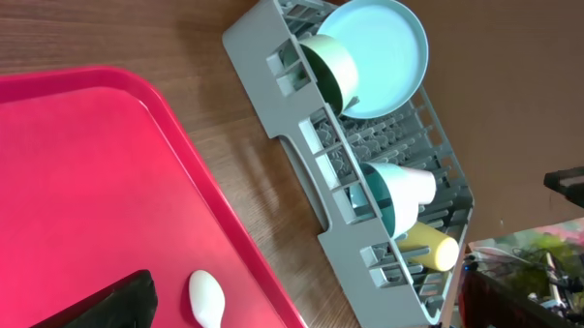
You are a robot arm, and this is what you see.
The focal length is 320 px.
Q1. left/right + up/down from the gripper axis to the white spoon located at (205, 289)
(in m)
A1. 0.097 m to the left and 0.151 m down

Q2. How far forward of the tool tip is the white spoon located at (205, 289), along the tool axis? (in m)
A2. 0.143 m

